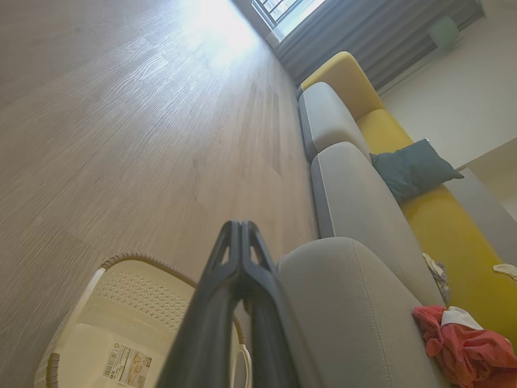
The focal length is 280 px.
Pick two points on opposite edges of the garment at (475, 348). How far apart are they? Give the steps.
Actual size ≈ 13.6 cm
Edges: (441, 370), (498, 334)
Size in the image = √((498 - 441)² + (370 - 334)²) = 67 px
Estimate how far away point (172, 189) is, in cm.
80.6
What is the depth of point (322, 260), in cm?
70.5
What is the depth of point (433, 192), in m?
1.757
